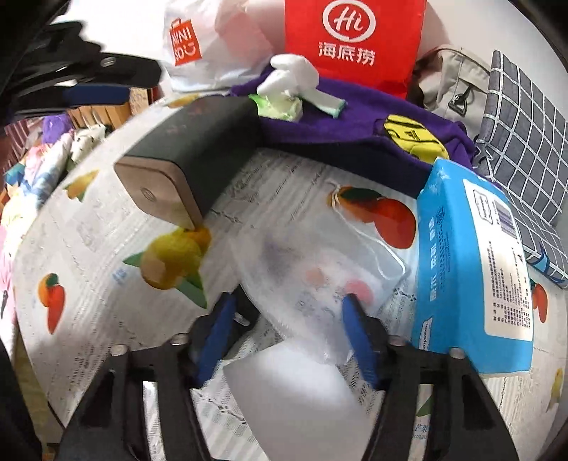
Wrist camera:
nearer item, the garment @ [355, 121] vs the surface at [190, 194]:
The surface at [190, 194]
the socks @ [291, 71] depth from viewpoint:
20.2cm
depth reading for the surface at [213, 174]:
15.6cm
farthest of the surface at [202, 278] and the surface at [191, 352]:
The surface at [202, 278]
